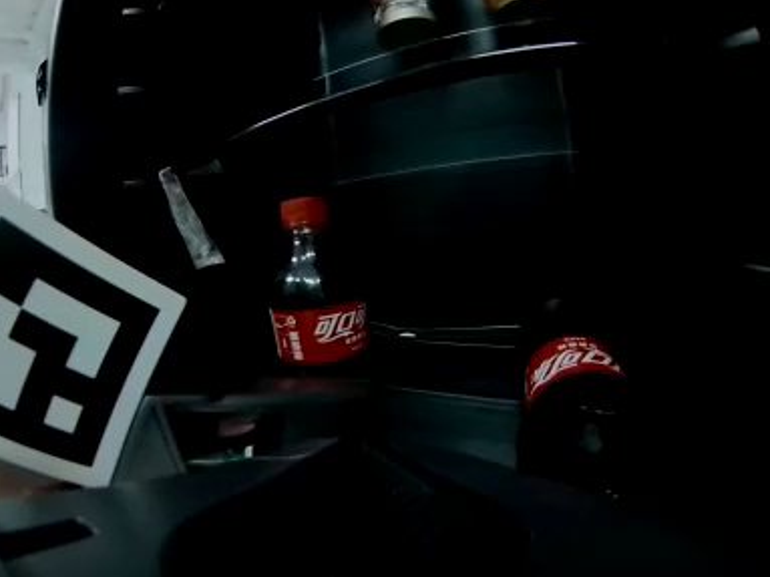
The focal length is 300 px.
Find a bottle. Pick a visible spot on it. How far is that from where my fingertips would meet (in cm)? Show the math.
Where the fingertips would meet: at (350, 439), depth ≈ 10.7 cm
Bottle: at (318, 314), depth ≈ 16.4 cm
Forward = object depth − fingertip depth = 16.4 − 10.7 = 5.7 cm
Right of the fingertips ≈ -2.1 cm
Down from the fingertips ≈ -4.3 cm
Total distance = √(forward² + right² + down²) = √(5.7² + (-2.1)² + (-4.3)²) = 7.4 cm
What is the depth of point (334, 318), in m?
0.167
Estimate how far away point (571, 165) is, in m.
0.257
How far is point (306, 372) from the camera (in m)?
0.172
